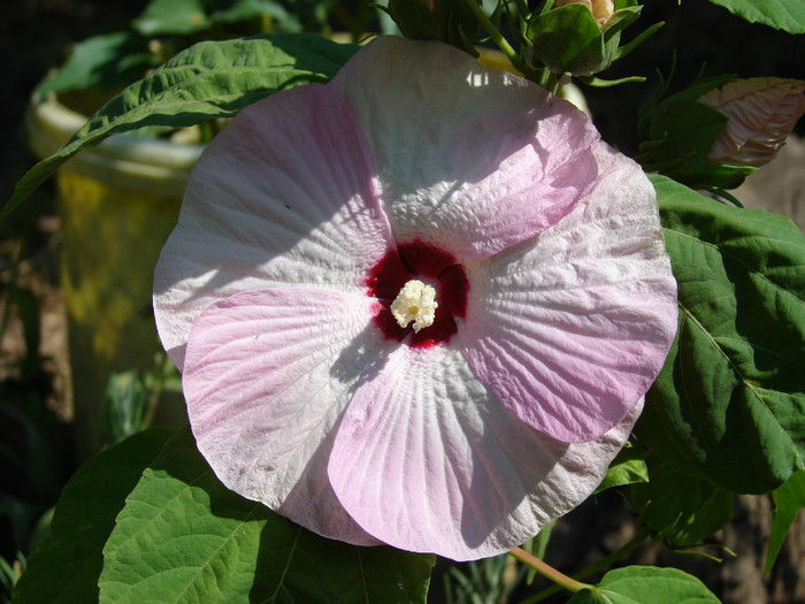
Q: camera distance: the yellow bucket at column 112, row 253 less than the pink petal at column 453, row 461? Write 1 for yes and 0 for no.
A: 0
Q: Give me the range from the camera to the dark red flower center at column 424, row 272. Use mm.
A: 541
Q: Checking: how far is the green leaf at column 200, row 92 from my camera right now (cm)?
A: 56.4
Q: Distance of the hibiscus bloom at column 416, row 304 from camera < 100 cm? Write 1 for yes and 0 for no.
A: 1
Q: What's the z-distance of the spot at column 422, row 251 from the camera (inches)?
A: 21.0
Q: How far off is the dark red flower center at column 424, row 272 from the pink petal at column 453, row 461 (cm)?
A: 8.3
